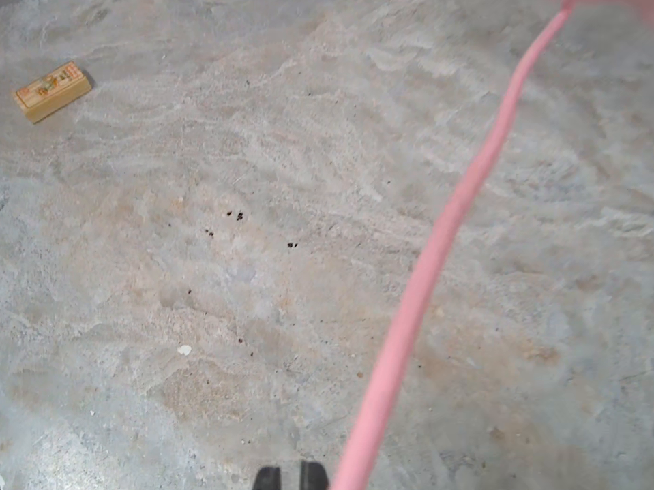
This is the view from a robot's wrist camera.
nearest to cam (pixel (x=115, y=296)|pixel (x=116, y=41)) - Pixel (x=115, y=296).
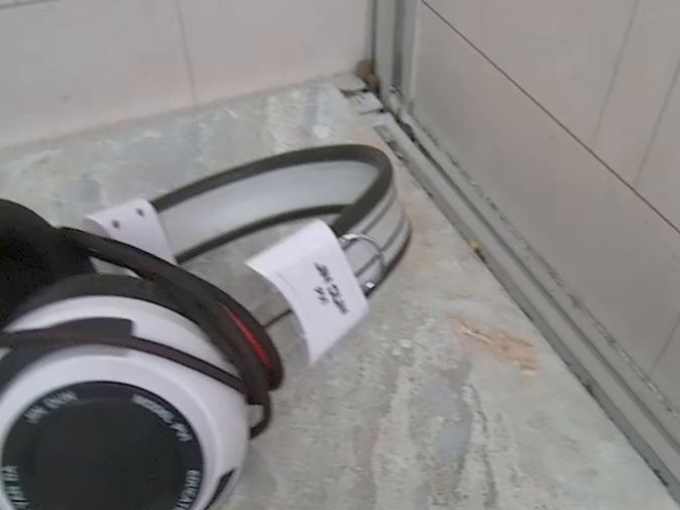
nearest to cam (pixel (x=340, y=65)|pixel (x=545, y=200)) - Pixel (x=545, y=200).
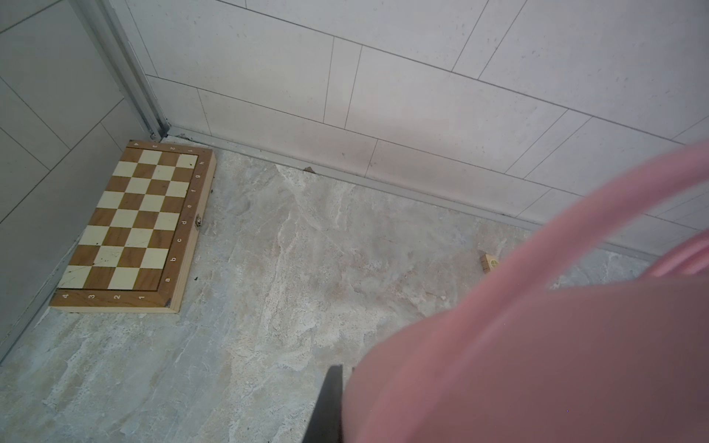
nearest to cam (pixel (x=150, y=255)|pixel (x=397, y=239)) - Pixel (x=150, y=255).
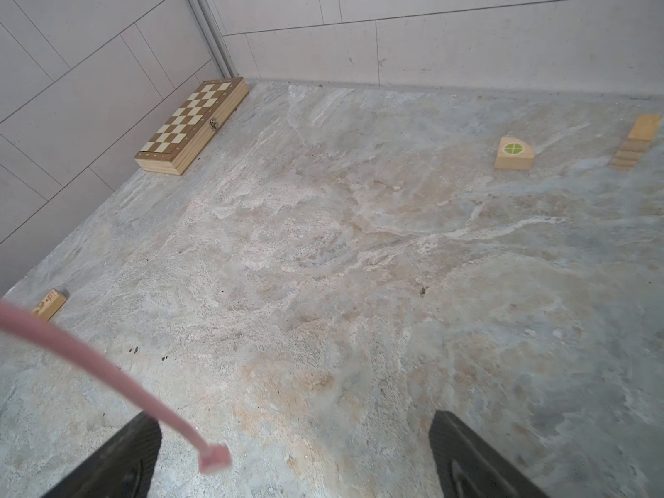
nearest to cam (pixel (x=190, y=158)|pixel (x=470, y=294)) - Pixel (x=470, y=294).
